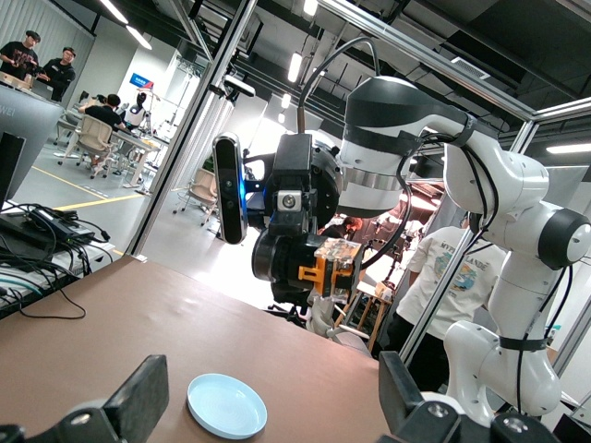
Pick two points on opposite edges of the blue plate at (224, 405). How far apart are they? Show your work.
Real span ~ 18.1 cm
Edge pixels: (188, 388), (263, 426)
Span in the image = sqrt((263 - 188)**2 + (426 - 388)**2) = 84 px
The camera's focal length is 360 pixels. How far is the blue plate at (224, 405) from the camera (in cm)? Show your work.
Depth = focal length * real span / span in the image = 360 * 18.1 / 84 = 77.6 cm
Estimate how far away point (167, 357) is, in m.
0.870
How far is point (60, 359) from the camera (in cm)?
69.9
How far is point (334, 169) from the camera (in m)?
0.386
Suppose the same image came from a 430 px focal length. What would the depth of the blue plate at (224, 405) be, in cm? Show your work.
Depth = focal length * real span / span in the image = 430 * 18.1 / 84 = 92.7 cm
